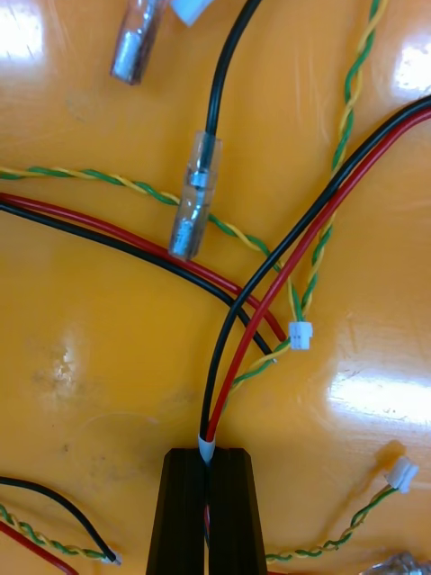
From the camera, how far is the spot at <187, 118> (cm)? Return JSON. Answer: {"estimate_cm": 6.6}
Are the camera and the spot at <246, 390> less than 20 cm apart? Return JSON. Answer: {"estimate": true}
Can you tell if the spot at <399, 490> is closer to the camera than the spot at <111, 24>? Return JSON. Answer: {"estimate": false}
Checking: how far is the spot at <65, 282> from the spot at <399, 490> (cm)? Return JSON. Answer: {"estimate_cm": 10.7}
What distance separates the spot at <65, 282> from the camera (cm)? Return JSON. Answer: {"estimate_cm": 7.9}
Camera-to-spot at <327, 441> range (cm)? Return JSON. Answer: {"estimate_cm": 9.8}
